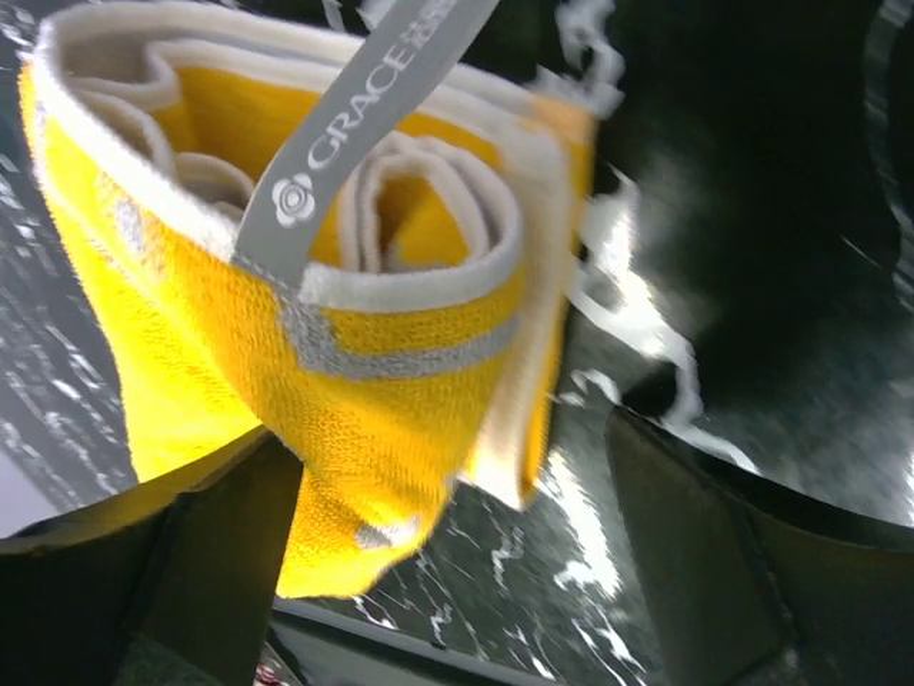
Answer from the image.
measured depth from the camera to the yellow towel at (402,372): 0.098 m.
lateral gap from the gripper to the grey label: 0.006 m to the left.
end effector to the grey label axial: 0.024 m.
